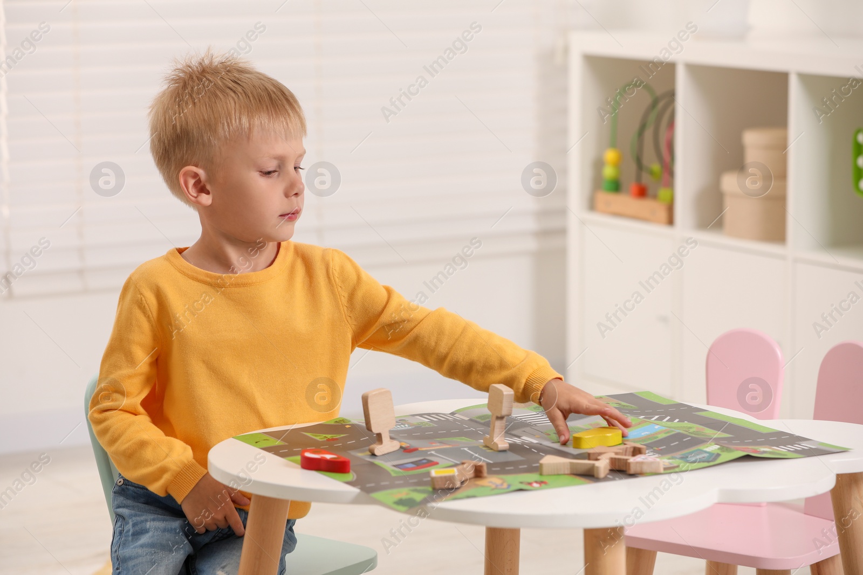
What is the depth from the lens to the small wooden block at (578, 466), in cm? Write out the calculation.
Edge pixels: (539, 464), (610, 468)
Actual size across the line of sight ≈ 7.2 cm
Apparent size = √((610 - 539)² + (468 - 464)²) = 71 px
Focal length ≈ 2630 px
Distance = focal length × actual size / apparent size = 2630 × 7.2 / 71 = 266.7 cm
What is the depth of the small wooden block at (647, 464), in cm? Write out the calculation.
Edge pixels: (626, 467), (663, 466)
Actual size across the line of sight ≈ 3.8 cm
Apparent size = √((663 - 626)² + (467 - 466)²) = 37 px
Distance = focal length × actual size / apparent size = 2630 × 3.8 / 37 = 270.1 cm
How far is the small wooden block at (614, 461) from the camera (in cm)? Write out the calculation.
Edge pixels: (600, 457), (628, 463)
Actual size across the line of sight ≈ 2.9 cm
Apparent size = √((628 - 600)² + (463 - 457)²) = 29 px
Distance = focal length × actual size / apparent size = 2630 × 2.9 / 29 = 263.0 cm
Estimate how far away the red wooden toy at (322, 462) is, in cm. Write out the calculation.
Edge pixels: (300, 458), (350, 463)
Actual size across the line of sight ≈ 5.2 cm
Apparent size = √((350 - 300)² + (463 - 458)²) = 50 px
Distance = focal length × actual size / apparent size = 2630 × 5.2 / 50 = 273.5 cm
